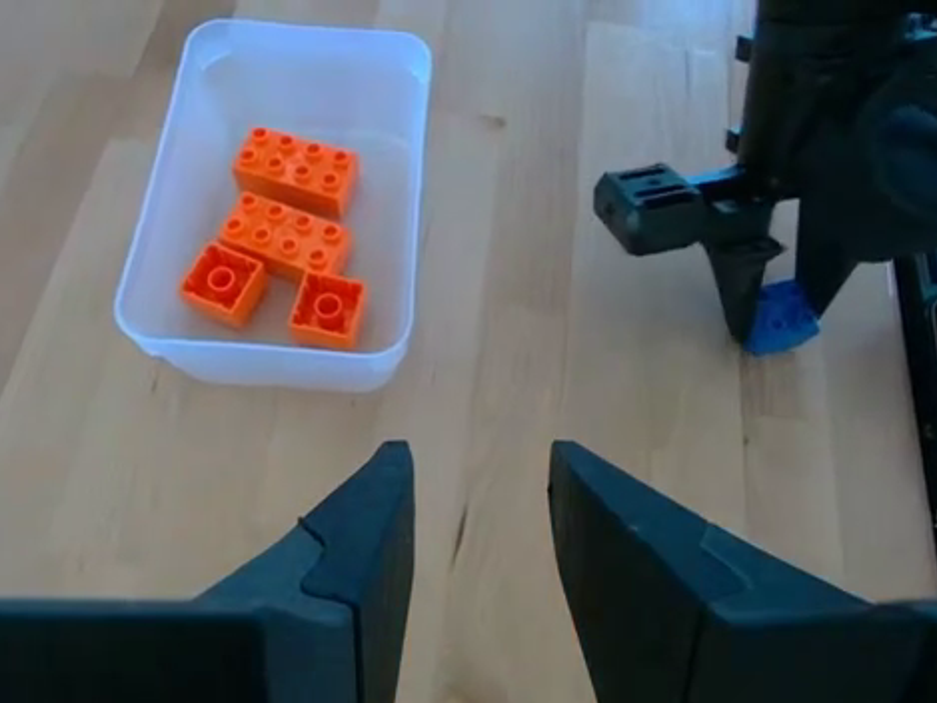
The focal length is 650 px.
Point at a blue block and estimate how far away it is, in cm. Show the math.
Location: (786, 326)
Edges: (752, 332), (806, 302)
Size in pixels = sqrt((806 - 752)^2 + (332 - 302)^2) = 62 px
Real size: about 3.1 cm
Distance from the camera = focal length * real size / size in pixels = 650 * 3.1 / 62 = 32.5 cm
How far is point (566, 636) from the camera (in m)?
0.292
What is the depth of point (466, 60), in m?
0.425
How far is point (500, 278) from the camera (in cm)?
36.2
